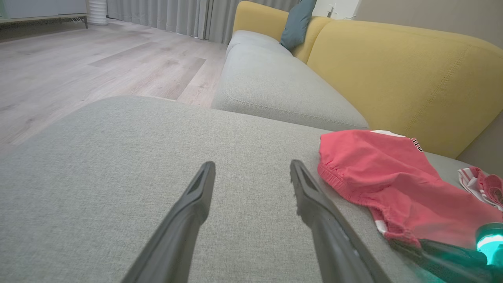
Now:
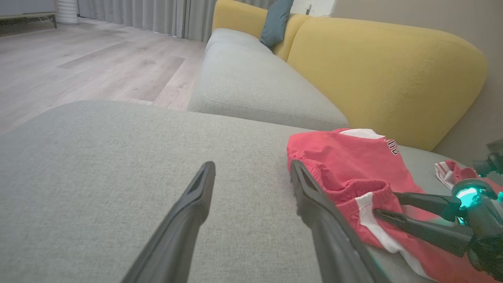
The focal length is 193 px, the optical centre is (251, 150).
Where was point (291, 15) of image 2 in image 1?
[313, 17]
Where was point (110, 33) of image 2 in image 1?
[136, 34]
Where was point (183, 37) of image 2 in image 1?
[204, 38]
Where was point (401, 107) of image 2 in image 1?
[424, 112]
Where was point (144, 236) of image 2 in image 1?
hidden
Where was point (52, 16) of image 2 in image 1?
[84, 17]
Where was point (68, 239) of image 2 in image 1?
[120, 214]
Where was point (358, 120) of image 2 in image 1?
[380, 124]
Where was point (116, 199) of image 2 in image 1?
[159, 183]
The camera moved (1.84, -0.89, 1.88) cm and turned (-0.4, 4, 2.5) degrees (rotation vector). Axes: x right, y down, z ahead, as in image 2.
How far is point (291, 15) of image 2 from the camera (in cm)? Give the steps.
Same point in image 1: (313, 17)
Lens distortion: small
Without the rotation = (313, 17) rotated by (0.4, -4, -2.5) degrees = (293, 15)
Disparity in x = 293 - 291 = 2 px, too small to triangulate
Depth by eye: about 163.8 cm
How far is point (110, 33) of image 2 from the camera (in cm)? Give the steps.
Same point in image 1: (136, 34)
Lens distortion: too large to triangulate
Depth by eye: about 224.7 cm
